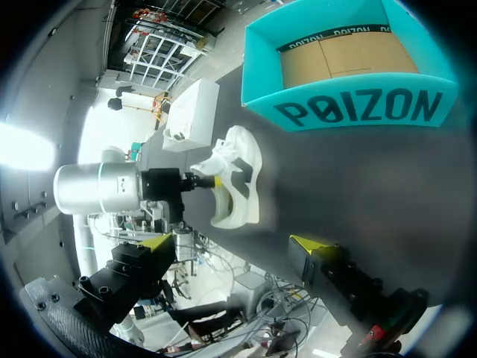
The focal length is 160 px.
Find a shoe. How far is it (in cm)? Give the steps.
Pixel: (234, 162)
Edges: (218, 139), (249, 222)
Apparent size = sqrt((249 - 218)**2 + (222 - 139)**2) = 89 px
Physical size ~ 24.1 cm
Depth = focal length * physical size / apparent size = 160 * 24.1 / 89 = 43.3 cm
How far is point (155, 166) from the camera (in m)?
1.342
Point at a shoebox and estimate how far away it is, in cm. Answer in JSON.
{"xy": [329, 85], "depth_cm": 14.8}
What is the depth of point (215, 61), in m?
2.322
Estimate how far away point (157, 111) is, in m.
4.357
